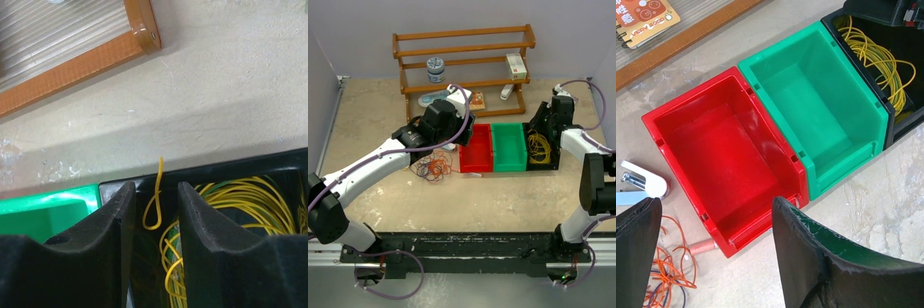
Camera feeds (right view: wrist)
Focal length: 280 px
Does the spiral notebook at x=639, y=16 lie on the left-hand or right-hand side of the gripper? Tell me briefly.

From what I can see, left.

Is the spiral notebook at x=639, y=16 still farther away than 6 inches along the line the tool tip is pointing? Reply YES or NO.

YES

